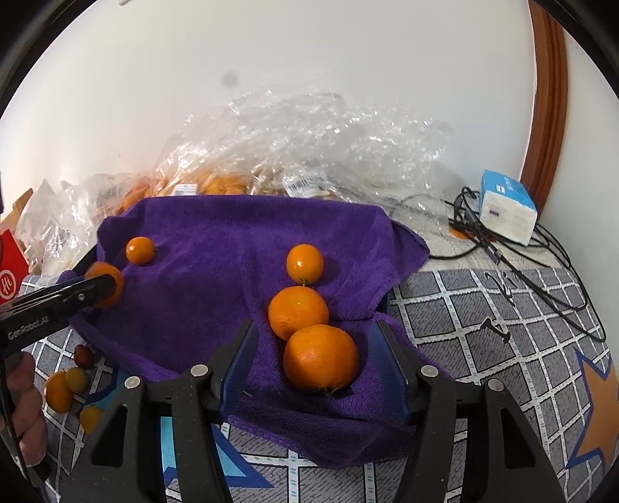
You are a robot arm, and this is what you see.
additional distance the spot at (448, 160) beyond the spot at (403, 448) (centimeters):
25.7
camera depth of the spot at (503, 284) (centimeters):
19.0
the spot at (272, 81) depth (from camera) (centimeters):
29.1
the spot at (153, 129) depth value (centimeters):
32.6
